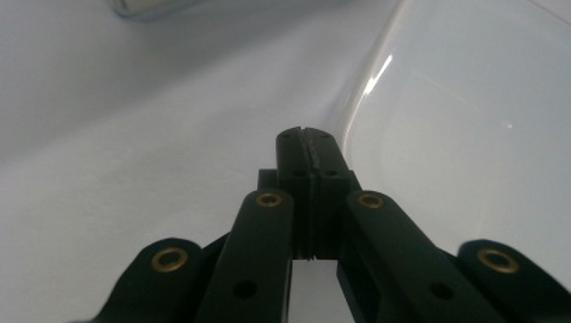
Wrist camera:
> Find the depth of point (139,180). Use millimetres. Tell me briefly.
In this image, the depth of point (139,180) is roughly 141 millimetres.
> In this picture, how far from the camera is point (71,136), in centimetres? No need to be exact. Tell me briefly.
The depth of point (71,136) is 14 centimetres.
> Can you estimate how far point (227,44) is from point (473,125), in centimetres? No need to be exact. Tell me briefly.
A string stretched from point (473,125) to point (227,44) would measure 16 centimetres.
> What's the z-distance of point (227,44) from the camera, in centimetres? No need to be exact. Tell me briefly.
From the lens, point (227,44) is about 17 centimetres away.
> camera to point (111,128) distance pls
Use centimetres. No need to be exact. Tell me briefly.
Point (111,128) sits 14 centimetres from the camera.
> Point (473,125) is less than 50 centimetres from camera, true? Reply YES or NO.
YES.
